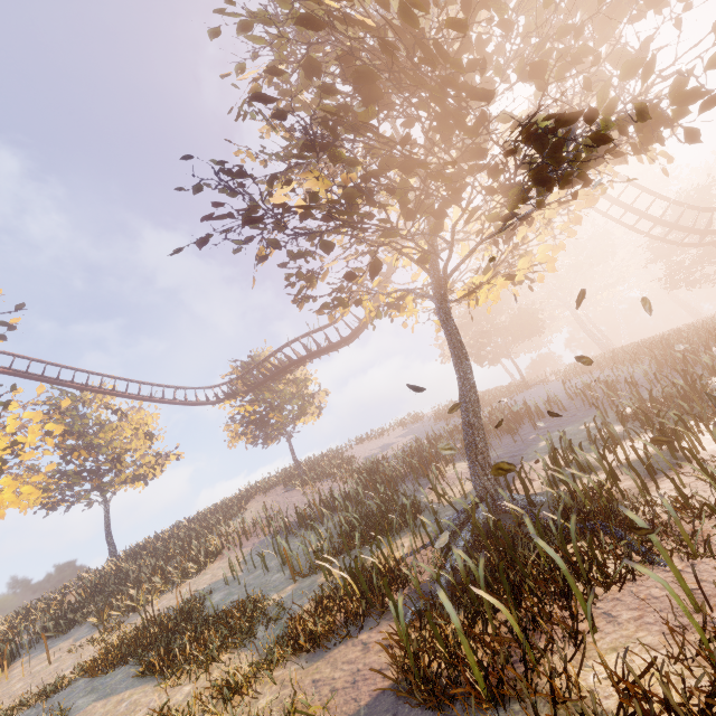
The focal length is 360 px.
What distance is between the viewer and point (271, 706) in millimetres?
5094

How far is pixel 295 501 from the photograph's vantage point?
75.0 ft

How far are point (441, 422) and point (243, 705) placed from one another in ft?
103

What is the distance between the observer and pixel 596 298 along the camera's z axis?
180 ft

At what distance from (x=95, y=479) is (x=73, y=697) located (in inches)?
789

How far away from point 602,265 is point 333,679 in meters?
58.2

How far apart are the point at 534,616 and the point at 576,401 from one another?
15446 millimetres

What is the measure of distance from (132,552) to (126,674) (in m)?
20.8

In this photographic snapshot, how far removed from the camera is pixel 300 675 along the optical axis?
5.57 m

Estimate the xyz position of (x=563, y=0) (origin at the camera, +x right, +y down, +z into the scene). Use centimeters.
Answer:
(283, -492, 493)

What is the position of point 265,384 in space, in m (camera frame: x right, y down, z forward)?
(-7.71, 2.20, 29.89)

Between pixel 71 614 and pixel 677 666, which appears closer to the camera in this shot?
pixel 677 666

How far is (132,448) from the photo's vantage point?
28.2m

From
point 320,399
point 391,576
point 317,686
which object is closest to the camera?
point 317,686

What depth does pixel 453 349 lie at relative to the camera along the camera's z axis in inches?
361

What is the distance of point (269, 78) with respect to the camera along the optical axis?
1000 centimetres

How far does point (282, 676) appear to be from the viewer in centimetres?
575

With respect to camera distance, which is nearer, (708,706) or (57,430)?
(708,706)

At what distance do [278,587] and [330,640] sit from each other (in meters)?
4.78

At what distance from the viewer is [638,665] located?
3.36 meters

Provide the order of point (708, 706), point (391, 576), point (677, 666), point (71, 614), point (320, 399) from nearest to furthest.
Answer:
1. point (708, 706)
2. point (677, 666)
3. point (391, 576)
4. point (71, 614)
5. point (320, 399)

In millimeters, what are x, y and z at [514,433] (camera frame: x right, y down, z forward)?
(7064, 3418, 16203)

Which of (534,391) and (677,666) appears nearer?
(677,666)
